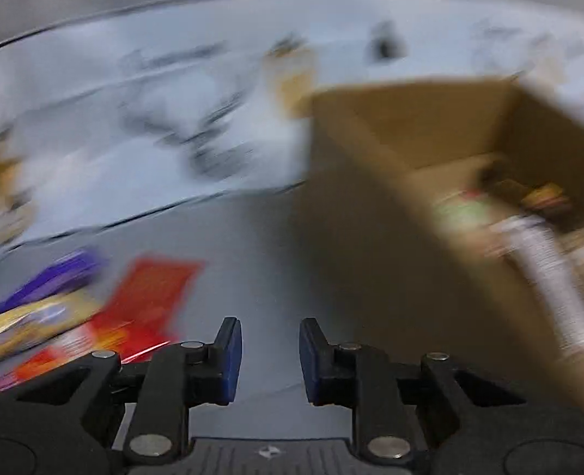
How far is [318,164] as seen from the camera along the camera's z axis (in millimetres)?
306

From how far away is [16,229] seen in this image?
1.128ft

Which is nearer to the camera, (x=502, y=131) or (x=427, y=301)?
(x=427, y=301)

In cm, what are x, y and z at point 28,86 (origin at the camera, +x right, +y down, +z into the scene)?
(-30.6, -17.6, 37.6)

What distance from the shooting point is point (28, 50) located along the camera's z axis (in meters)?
0.357

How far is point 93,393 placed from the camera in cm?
7.2

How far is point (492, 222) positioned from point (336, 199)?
0.541ft

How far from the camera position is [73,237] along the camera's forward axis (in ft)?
1.117

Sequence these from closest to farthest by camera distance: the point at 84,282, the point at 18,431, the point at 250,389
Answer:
1. the point at 18,431
2. the point at 250,389
3. the point at 84,282

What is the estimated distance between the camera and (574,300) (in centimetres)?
25.5

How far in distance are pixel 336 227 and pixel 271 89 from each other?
0.994 ft

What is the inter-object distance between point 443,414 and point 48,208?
16.03 inches

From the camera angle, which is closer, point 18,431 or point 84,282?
point 18,431

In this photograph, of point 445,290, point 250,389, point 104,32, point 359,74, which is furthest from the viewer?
point 359,74

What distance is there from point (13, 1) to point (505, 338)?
1.796 feet

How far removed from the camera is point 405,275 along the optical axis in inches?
9.06

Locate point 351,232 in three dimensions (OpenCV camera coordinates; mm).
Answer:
(42, -4, 283)

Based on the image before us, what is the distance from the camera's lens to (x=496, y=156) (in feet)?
1.446

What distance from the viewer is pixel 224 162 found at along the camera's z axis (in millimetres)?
442

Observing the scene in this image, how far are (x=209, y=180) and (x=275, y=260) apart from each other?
130 millimetres

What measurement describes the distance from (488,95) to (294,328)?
316 mm

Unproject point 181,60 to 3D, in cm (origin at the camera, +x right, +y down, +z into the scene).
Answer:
(-13.9, -22.6, 46.9)

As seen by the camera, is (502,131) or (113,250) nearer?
(113,250)
